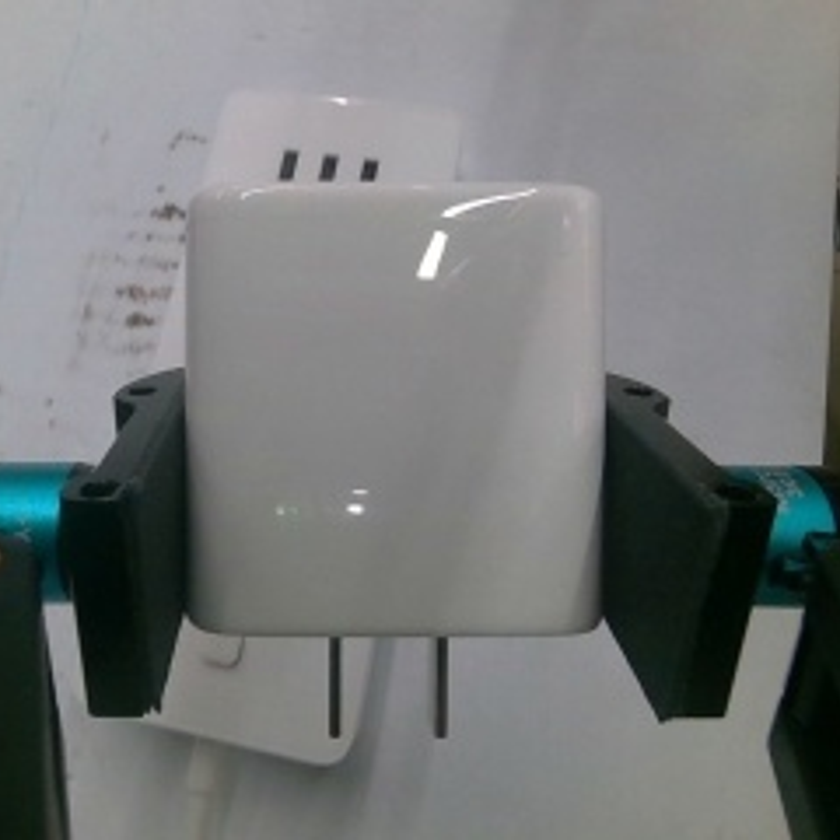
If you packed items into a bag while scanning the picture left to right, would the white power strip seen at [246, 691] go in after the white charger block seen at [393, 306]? no
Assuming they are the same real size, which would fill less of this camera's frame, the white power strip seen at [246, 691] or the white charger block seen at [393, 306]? the white power strip
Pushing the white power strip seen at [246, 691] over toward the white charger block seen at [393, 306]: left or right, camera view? right
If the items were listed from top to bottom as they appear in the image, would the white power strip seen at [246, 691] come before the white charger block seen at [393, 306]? no
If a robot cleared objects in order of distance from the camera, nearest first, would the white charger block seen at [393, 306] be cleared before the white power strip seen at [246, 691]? yes
